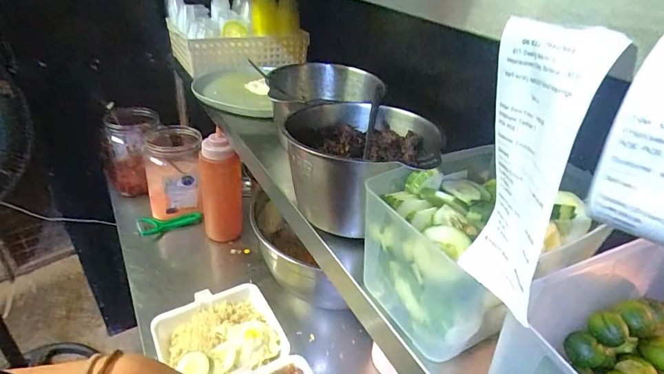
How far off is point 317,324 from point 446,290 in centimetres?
46.7

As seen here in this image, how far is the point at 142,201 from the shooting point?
2.896 feet

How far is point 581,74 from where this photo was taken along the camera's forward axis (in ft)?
0.49

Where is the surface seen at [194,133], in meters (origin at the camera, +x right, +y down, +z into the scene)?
(-0.294, -0.114, 0.832)

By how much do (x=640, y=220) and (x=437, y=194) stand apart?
0.18 m

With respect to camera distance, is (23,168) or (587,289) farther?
(23,168)

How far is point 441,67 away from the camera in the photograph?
2.193 ft

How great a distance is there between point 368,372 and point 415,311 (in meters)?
0.36

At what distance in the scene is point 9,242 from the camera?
1528mm

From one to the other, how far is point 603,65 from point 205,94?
621 millimetres

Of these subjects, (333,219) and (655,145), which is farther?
(333,219)

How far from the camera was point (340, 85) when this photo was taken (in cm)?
60.8

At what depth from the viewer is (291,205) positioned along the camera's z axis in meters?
0.46

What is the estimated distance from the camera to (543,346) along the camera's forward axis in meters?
0.20

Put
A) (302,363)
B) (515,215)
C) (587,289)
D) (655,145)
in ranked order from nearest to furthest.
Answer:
(655,145) → (515,215) → (587,289) → (302,363)

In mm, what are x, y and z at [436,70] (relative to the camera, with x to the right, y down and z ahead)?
(181, -202, 674)

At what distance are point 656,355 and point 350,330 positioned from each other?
1.467ft

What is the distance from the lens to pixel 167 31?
78.6 centimetres

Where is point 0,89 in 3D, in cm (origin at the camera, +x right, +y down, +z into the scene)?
(-73.4, -21.6, 86.2)

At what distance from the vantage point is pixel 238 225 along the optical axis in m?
0.81

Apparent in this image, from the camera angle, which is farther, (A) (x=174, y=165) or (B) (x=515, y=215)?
(A) (x=174, y=165)

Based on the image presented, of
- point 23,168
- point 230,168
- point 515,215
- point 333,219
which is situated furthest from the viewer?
point 23,168

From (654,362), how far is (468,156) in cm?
21.5
